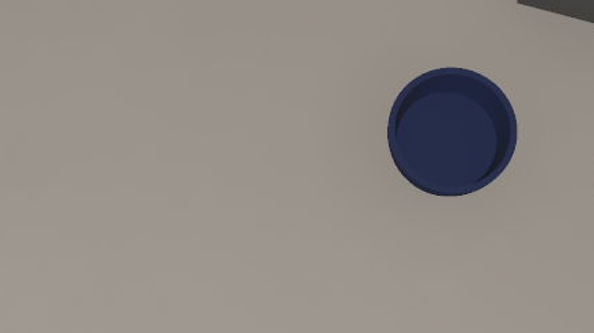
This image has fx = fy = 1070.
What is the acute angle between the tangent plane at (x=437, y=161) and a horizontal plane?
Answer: 0°
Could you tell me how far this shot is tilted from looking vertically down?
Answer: 11°
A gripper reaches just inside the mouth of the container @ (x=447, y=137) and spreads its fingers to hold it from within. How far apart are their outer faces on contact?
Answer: 5 cm
